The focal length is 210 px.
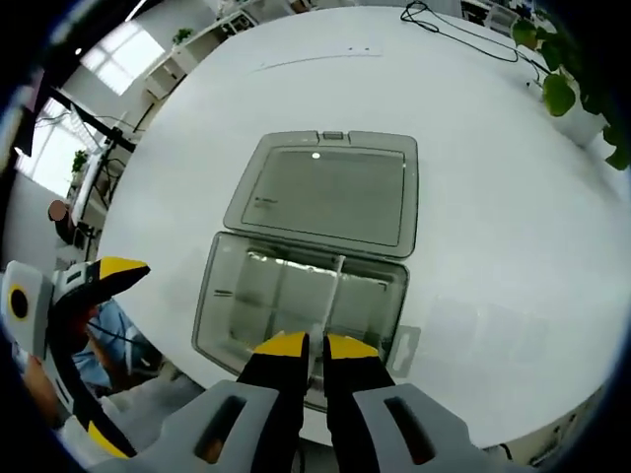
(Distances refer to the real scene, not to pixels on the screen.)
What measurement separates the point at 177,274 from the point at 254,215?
0.509 ft

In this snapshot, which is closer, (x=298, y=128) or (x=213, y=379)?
(x=213, y=379)

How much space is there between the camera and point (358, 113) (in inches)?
8.64

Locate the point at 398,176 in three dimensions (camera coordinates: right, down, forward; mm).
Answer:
(70, -54, 161)

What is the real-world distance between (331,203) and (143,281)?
33.1 cm

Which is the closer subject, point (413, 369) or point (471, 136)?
point (413, 369)

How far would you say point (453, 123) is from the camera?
18.2cm

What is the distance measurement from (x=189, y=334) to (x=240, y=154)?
246 millimetres

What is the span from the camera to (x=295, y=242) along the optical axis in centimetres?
15.3

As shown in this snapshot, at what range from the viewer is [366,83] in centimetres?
23.3

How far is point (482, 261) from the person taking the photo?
0.14 meters

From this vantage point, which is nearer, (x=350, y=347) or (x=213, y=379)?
(x=350, y=347)

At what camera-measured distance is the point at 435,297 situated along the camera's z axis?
15.1 centimetres

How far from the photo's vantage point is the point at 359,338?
0.16m

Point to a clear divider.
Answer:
(334, 290)

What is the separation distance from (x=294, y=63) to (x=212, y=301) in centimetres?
42.8

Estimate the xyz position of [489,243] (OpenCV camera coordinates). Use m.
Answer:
(0.161, 0.003, 0.144)

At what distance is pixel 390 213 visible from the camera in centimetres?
15.4
